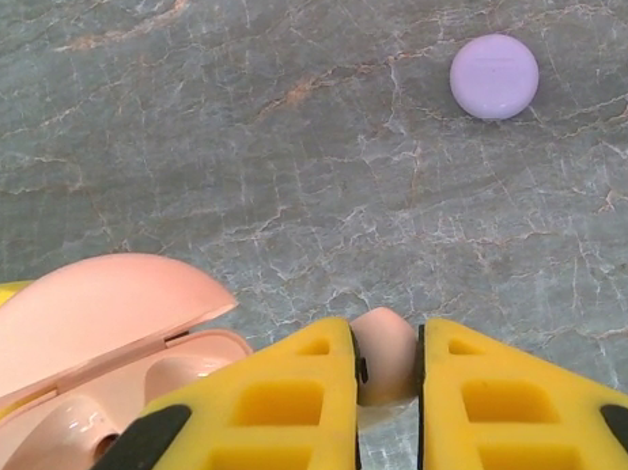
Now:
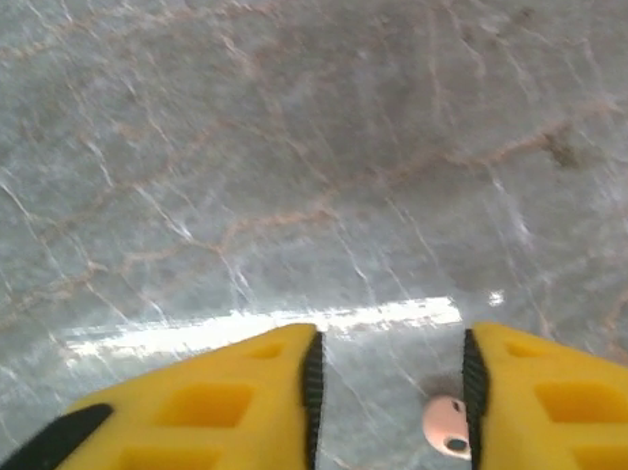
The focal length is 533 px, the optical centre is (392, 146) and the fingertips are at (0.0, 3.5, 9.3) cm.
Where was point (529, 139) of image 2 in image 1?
[621, 330]
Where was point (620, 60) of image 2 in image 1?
out of view
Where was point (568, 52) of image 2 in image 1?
out of view
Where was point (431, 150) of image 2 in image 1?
[568, 325]
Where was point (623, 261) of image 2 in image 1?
out of view
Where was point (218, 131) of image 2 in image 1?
[465, 294]
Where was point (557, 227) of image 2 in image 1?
out of view
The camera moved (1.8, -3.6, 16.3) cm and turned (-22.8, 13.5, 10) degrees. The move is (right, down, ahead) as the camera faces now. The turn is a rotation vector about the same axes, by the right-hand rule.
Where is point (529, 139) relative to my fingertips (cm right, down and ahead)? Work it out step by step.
Same point in image 1: (621, 330)
Lens distortion: small
Without the rotation = (621, 330) rotated by (22.8, -13.5, -10) degrees = (484, 79)
Disparity in y = 79 - 139 = -60 px
Pixels from centre = 79 - 146 = -67 px
Depth = (focal length × move down - pixels from centre × move ahead) / disparity = (533 × (-3.6) - (-67) × 16.3) / (-60) = (-1918.8 - (-1092.1)) / (-60) = -826.7 / (-60) = 13.8 cm
Right of the camera = (x - centre x) × depth / focal length = (529 - 392) × 13.8 / 533 = 3.5 cm
Down from the camera = (y - centre y) × depth / focal length = (139 - 146) × 13.8 / 533 = -0.2 cm
From the fingertips = (right, down, depth) - fingertips = (3.5, -0.2, 13.8) - (0.0, 3.5, 9.3) = (3.5, -3.7, 4.5) cm
Would closing now pinch that exact spot? no
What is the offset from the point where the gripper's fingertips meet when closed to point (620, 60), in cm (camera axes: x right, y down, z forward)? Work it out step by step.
Same point in image 1: out of view, so can't triangulate
Depth ≈ 13.8 cm
Right of the camera = (x - centre x) × depth / focal length = (620 - 392) × 13.8 / 533 = 5.9 cm
Down from the camera = (y - centre y) × depth / focal length = (60 - 146) × 13.8 / 533 = -2.2 cm
From the fingertips = (right, down, depth) - fingertips = (5.9, -2.2, 13.8) - (0.0, 3.5, 9.3) = (5.9, -5.7, 4.5) cm
Would closing now pinch that exact spot? no
